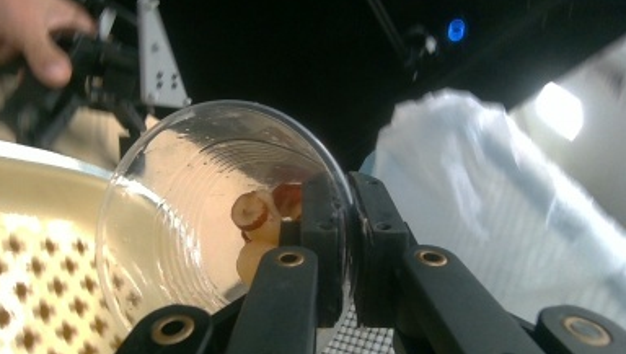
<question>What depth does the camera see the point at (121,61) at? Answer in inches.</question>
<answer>9.9 in</answer>
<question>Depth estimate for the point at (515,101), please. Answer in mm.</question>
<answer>1209 mm</answer>
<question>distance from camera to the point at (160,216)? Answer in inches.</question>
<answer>6.2 in</answer>
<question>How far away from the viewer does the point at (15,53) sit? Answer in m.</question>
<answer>0.249 m</answer>
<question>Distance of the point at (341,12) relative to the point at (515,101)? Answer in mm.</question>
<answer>662 mm</answer>
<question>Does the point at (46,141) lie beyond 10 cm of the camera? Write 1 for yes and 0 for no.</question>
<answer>1</answer>
